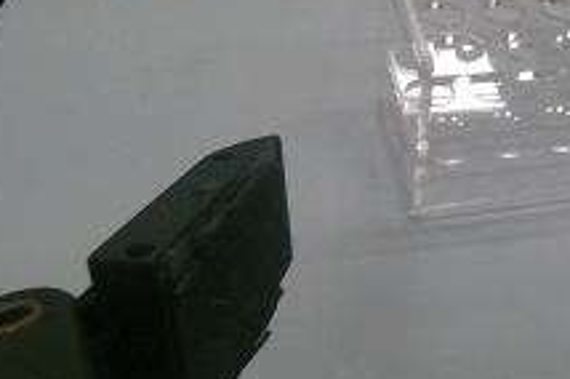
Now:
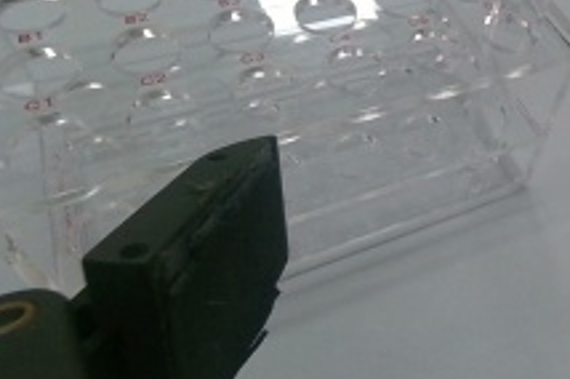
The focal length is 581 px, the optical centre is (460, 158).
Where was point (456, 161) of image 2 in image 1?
out of view
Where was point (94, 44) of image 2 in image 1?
[469, 3]
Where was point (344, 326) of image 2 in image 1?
out of view
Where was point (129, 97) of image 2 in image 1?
[496, 34]
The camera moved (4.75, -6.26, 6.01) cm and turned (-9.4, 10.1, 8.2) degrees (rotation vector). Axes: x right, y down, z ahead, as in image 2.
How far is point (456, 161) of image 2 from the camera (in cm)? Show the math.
Match in image 1: out of view, so can't triangulate
Depth ≈ 19.5 cm
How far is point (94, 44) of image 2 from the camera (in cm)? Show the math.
Match in image 1: (469, 3)
Lens distortion: small
Corrected for the turn = (469, 3) rotated by (9.4, -10.1, -8.2) degrees = (332, -100)
Shift in x = 332 - 94 = 238 px
Pixels from centre = 332 - 460 = -128 px
Depth = (focal length * move right - pixels from centre * move ahead) / shift = (581 * 4.75 - (-128) * 6.01) / 238 = (2759.75 - (-769.28)) / 238 = 3529.03 / 238 = 14.8 cm
